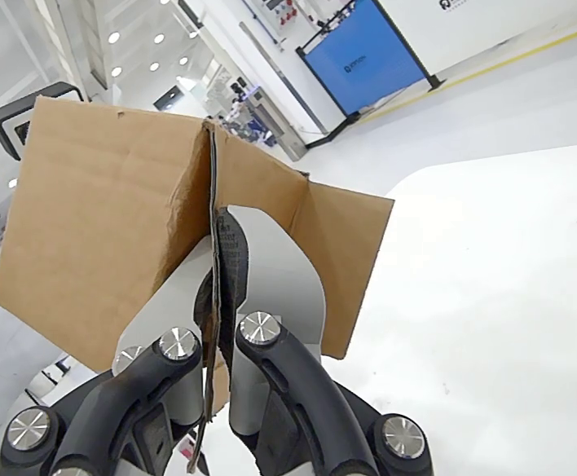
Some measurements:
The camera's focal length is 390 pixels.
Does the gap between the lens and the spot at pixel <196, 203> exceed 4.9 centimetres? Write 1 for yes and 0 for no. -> 1
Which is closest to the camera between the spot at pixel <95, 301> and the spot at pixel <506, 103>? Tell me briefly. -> It's the spot at pixel <95, 301>.
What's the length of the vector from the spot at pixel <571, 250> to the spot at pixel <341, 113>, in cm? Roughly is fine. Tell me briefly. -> Best guess: 444 centimetres.
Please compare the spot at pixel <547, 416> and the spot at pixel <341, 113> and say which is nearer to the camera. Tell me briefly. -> The spot at pixel <547, 416> is closest.
